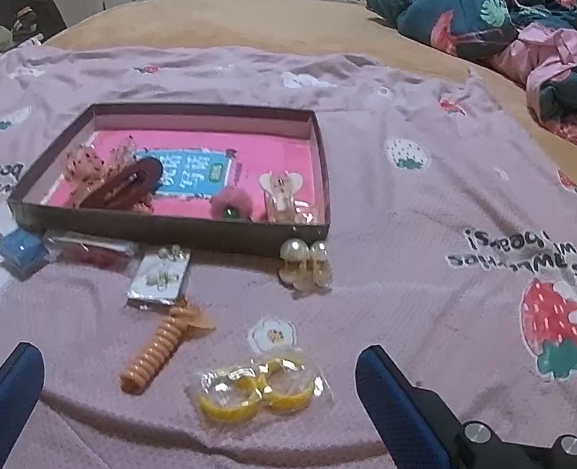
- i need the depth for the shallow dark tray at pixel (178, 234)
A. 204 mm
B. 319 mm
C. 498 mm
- B. 319 mm
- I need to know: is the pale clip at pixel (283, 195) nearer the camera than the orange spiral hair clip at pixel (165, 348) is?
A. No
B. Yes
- A. No
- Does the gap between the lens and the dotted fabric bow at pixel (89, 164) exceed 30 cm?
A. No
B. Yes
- B. Yes
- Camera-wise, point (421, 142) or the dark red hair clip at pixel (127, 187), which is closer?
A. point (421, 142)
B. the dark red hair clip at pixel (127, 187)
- B. the dark red hair clip at pixel (127, 187)
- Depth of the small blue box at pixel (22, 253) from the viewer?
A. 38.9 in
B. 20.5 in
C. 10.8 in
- C. 10.8 in
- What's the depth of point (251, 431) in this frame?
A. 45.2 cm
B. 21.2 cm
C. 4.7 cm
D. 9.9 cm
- B. 21.2 cm
